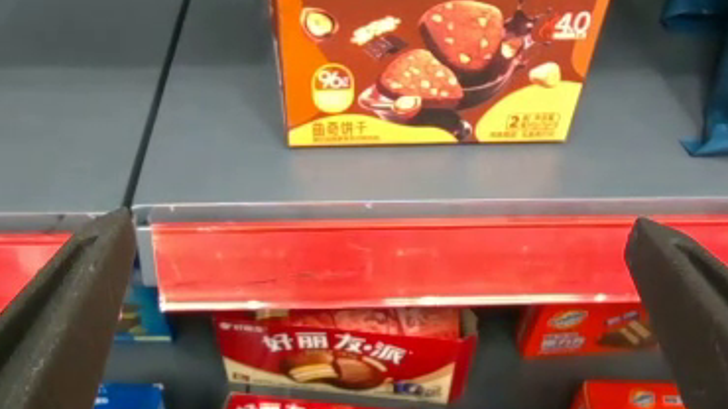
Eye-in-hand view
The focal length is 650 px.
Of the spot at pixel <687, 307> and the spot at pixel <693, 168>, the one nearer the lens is the spot at pixel <687, 307>.
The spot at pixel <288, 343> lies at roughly 61.6 centimetres from the camera.
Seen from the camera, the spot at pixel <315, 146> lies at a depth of 31.4 centimetres.
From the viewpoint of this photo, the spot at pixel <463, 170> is 30.2 centimetres away.
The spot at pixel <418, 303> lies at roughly 29.3 centimetres from the camera.
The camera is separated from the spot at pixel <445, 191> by 29.0 centimetres.
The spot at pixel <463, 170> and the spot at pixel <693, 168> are 10.7 centimetres apart.
